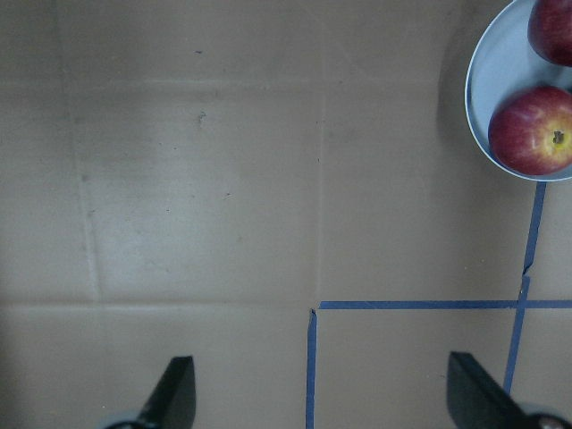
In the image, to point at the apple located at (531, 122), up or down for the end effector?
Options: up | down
up
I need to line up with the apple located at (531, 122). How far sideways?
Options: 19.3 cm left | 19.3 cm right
19.3 cm right
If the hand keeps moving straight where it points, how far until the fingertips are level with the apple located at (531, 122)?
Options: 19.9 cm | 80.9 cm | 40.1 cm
19.9 cm
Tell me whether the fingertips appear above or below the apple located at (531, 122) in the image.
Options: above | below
below
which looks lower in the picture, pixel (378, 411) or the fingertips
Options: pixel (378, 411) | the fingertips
pixel (378, 411)
